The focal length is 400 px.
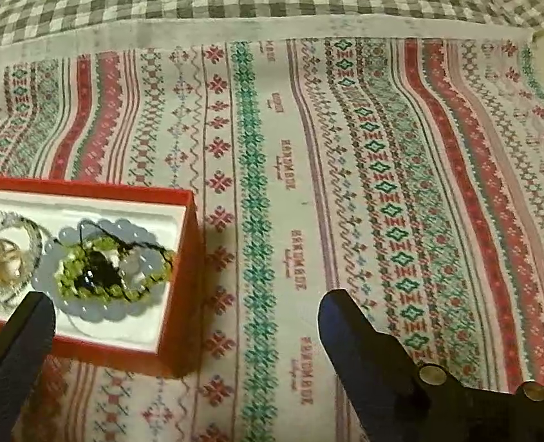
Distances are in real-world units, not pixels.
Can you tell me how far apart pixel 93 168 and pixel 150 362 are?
0.166 m

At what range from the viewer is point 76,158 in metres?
0.280

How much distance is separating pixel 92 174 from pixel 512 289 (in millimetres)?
316

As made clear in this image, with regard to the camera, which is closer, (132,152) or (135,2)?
(132,152)

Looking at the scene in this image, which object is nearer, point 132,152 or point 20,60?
point 132,152

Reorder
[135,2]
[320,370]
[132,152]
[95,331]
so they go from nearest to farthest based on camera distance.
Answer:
[95,331], [320,370], [132,152], [135,2]

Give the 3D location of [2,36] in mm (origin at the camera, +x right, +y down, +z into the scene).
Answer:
(-290, -205, 329)

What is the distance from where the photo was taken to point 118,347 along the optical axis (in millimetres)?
163

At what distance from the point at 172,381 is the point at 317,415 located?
8.3 cm

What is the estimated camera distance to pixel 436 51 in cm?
34.2

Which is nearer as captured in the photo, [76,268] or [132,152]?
[76,268]

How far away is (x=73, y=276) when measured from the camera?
192 millimetres

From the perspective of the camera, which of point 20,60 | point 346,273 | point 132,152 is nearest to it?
point 346,273

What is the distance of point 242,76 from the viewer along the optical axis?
0.338 metres

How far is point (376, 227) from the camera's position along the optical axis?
0.261 meters

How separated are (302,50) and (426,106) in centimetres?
12.0

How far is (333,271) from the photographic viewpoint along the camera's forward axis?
0.245 m

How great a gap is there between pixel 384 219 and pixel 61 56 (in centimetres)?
32.2

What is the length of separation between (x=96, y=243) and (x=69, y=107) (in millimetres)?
195

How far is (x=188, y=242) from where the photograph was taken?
8.21 inches

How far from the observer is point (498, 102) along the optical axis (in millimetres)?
324

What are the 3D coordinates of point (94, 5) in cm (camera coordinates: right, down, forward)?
(-17.9, -22.9, 34.4)

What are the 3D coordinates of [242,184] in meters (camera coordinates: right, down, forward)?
(-0.021, -0.025, 0.279)
